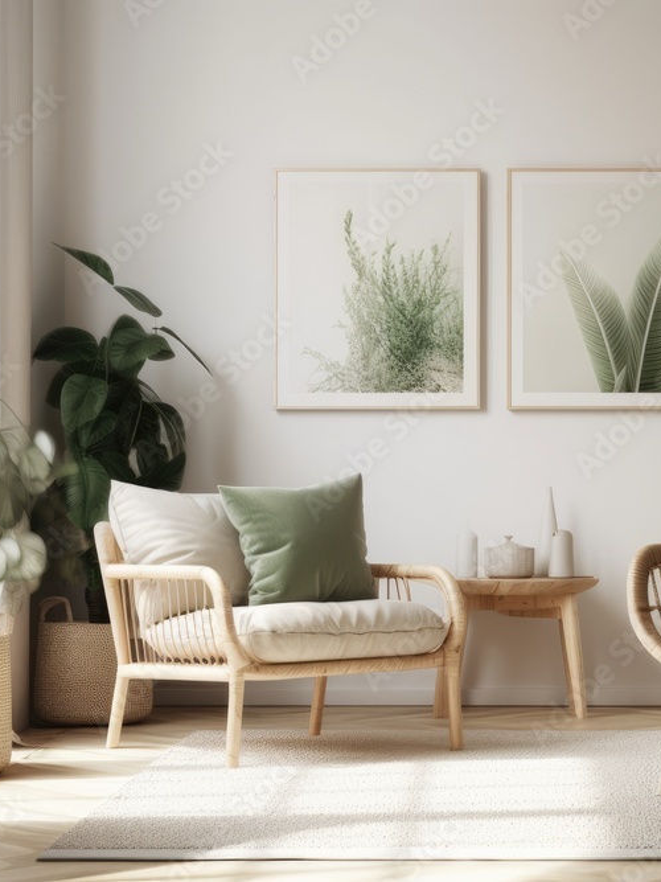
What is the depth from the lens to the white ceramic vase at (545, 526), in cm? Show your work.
Opposite edges: (552, 487), (537, 575)
Real size parallel to the image plane ≈ 32.5 cm
Size in the image = √((552 − 537)² + (575 − 487)²) = 89 px
Focal length ≈ 1160 px
Depth = focal length × real size ÷ size in the image = 1160 × 32.5 ÷ 89 = 423.6 cm
